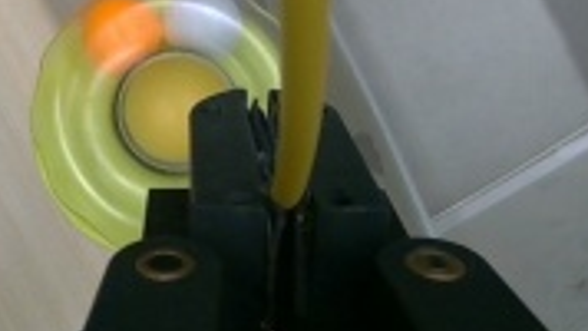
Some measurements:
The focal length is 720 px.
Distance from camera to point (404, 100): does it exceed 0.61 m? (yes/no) No
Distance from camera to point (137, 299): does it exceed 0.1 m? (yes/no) No
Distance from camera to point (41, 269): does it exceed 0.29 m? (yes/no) Yes
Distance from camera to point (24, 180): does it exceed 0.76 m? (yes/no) No
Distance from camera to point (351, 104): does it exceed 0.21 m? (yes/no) Yes
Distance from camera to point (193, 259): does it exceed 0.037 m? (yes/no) Yes
